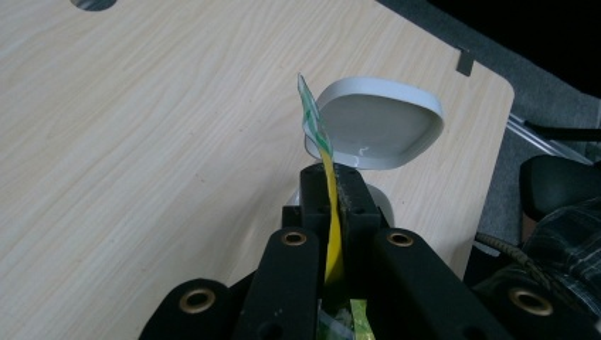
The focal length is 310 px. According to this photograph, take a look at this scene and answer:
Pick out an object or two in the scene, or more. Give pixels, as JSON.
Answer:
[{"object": "yellow film", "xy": [330, 234]}]

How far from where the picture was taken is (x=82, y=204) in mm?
270

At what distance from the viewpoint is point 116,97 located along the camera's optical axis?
314 millimetres

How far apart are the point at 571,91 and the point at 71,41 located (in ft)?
6.094

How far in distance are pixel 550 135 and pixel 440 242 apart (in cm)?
126.1

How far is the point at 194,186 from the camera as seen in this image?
29.6 centimetres

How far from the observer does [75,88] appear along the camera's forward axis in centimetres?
30.8

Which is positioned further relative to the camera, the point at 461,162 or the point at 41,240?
the point at 461,162

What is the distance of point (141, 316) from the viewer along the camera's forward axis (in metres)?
0.247

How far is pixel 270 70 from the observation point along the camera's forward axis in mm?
364

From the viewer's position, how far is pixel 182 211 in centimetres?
28.5

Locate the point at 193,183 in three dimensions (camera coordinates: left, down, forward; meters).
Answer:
(0.104, 0.013, 0.297)

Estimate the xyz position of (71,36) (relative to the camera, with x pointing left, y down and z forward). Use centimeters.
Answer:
(24.7, -14.5, 32.9)

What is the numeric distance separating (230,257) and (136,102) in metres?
0.186

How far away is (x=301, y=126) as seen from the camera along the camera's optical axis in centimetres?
34.5

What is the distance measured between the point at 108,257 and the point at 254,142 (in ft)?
0.550

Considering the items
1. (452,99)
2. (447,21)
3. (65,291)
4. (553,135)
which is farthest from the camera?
(447,21)

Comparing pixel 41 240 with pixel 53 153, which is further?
pixel 53 153
